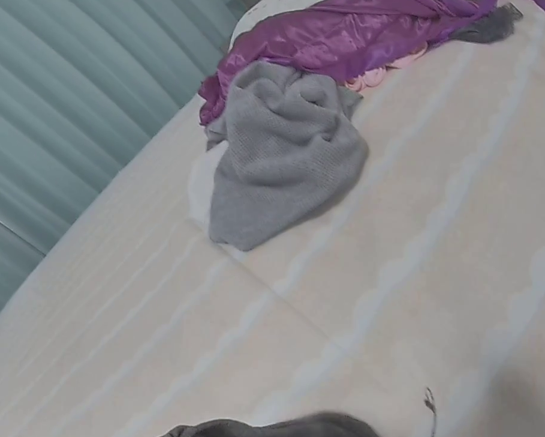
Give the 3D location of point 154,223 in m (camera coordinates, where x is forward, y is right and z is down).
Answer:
(0.505, -0.196, 0.004)

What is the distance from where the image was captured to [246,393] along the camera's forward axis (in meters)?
0.20

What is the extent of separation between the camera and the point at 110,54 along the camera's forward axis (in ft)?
4.04

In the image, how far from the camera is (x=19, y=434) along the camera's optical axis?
11.12 inches

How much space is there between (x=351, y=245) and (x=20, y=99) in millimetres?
1505

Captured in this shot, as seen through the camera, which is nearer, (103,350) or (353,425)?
(353,425)

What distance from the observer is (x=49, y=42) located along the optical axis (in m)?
1.07

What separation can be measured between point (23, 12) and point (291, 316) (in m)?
1.60

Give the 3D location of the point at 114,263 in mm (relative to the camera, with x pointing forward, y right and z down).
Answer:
(495, -275, 75)

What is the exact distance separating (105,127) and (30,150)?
372 millimetres

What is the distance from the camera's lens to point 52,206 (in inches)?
49.03

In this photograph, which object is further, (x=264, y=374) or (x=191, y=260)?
(x=191, y=260)

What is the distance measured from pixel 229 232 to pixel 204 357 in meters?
0.13

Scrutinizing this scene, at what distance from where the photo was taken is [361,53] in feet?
1.31

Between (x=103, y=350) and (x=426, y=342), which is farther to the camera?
(x=103, y=350)

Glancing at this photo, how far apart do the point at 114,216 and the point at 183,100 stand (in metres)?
0.96

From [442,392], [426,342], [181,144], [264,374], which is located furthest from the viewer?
[181,144]

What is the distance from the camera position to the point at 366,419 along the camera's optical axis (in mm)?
150

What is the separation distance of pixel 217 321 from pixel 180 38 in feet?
5.06

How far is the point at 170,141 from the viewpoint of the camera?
0.86 m

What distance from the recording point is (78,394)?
0.28 m

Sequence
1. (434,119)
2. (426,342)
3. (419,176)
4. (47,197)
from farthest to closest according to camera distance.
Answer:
1. (47,197)
2. (434,119)
3. (419,176)
4. (426,342)

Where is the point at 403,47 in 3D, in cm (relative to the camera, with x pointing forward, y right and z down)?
(38.4, 17.4, -21.4)
